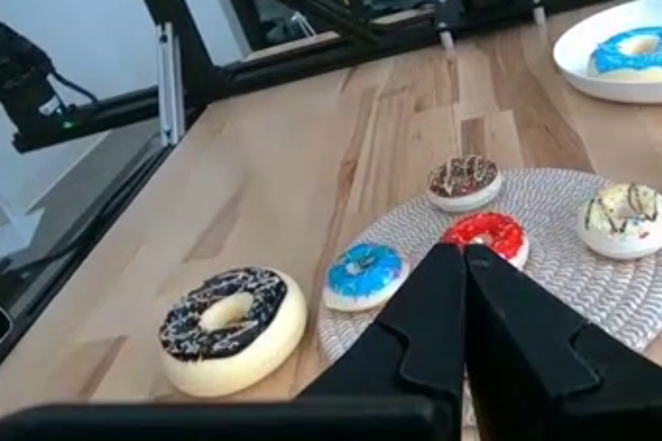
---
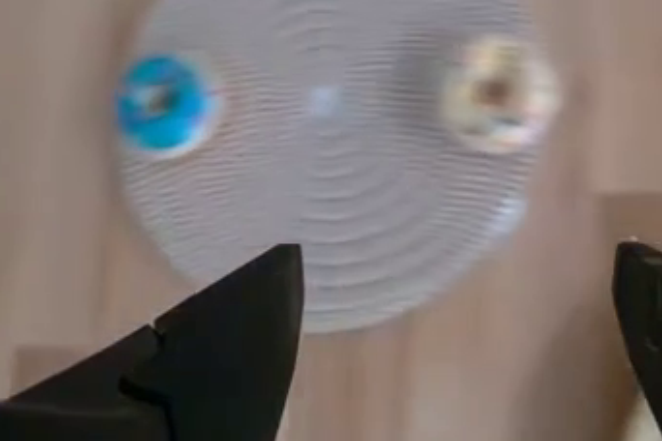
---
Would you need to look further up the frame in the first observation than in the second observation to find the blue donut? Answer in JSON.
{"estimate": "no"}
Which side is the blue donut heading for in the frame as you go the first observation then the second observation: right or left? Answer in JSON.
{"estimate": "left"}
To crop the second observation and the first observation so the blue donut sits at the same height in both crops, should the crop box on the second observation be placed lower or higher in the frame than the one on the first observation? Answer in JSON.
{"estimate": "higher"}
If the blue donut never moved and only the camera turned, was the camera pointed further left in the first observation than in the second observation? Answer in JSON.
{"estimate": "yes"}
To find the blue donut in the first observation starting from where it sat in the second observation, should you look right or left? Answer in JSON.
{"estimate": "right"}
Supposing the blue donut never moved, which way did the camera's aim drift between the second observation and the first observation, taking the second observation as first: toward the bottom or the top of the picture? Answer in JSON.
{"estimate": "the top"}
